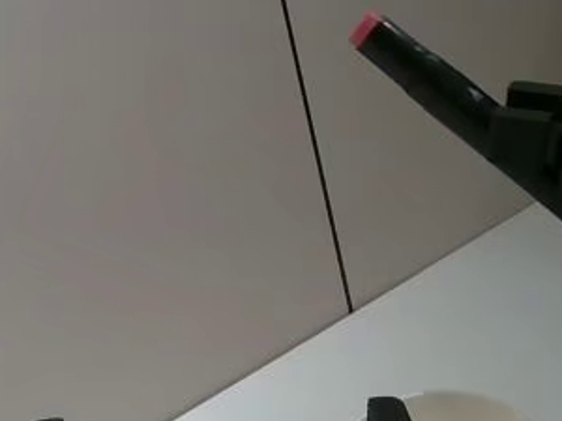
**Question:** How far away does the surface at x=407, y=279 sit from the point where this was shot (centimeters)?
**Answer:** 68.5 centimeters

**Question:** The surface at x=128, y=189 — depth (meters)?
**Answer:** 0.502 meters

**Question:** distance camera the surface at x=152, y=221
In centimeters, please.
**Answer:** 51.7 centimeters

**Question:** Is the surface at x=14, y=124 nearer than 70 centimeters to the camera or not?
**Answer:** yes

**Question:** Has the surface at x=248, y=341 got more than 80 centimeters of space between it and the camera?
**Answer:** no

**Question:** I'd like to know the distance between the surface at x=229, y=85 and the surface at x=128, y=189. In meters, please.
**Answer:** 0.108 meters

